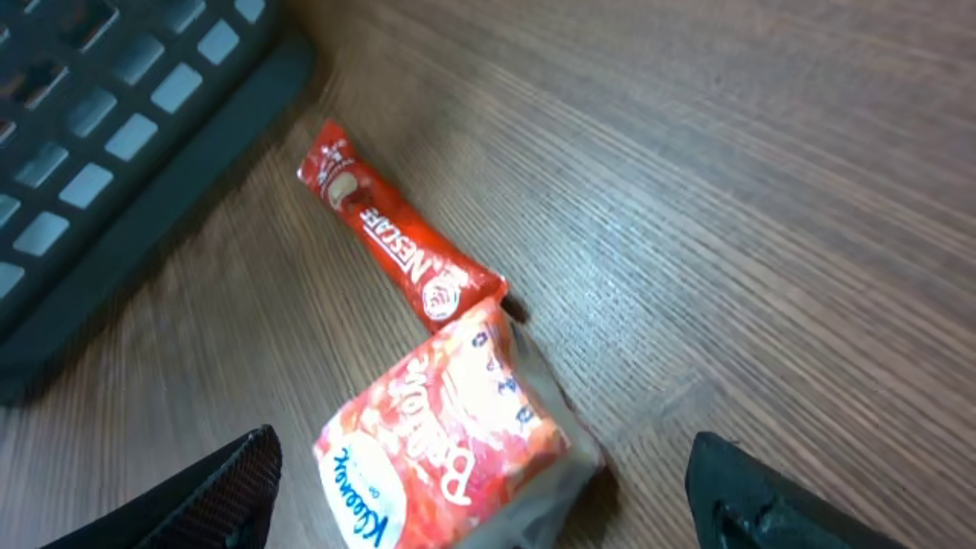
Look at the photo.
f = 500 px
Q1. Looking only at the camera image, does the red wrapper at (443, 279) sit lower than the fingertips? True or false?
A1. False.

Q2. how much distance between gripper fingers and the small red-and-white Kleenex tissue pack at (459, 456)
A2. 2.7 centimetres.

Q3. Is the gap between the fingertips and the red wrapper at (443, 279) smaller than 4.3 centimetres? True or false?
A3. False.

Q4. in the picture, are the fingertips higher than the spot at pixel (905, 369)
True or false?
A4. False.

